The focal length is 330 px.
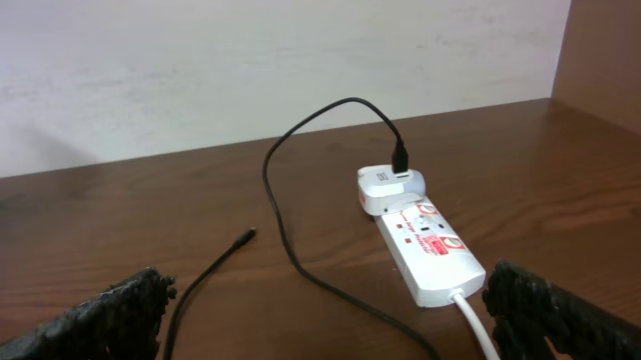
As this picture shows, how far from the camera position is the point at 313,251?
35.3cm

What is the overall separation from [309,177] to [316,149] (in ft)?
0.303

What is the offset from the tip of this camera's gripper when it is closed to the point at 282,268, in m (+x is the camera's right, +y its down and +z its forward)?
(-0.036, 0.058, 0.240)

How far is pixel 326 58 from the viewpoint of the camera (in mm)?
561

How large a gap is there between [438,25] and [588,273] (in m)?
0.446

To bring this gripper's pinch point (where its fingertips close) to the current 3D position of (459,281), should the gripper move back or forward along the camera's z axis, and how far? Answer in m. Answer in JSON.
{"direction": "forward", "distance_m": 0.177}

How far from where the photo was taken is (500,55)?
1.992ft

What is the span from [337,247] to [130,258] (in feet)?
0.779

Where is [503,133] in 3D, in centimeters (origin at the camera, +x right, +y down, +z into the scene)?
(31.3, -7.6, 54.7)

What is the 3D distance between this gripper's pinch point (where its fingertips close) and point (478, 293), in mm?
244

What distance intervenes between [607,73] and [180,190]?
719mm

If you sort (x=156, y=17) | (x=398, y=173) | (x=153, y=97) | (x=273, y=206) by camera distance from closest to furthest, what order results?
(x=398, y=173) → (x=273, y=206) → (x=156, y=17) → (x=153, y=97)

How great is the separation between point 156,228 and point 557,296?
1.421ft

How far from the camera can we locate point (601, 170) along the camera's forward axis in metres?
0.429

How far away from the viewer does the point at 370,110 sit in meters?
0.626

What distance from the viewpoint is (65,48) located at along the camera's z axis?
0.497 m

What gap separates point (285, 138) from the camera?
61.0 cm

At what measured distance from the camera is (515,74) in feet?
2.069

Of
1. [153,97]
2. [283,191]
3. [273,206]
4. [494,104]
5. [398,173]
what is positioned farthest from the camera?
[494,104]

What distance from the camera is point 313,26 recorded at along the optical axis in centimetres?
53.2

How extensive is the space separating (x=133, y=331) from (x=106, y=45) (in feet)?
1.857

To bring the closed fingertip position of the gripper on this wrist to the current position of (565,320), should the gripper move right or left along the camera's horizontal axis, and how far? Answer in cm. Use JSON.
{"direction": "right", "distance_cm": 5.1}

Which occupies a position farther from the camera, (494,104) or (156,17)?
(494,104)

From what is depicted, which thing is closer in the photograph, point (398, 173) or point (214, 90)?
point (398, 173)

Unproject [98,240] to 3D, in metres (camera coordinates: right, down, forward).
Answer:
(-0.277, 0.079, 0.408)

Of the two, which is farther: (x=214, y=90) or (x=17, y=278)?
(x=214, y=90)

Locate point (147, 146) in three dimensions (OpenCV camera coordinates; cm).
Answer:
(-31.2, -5.9, 59.4)
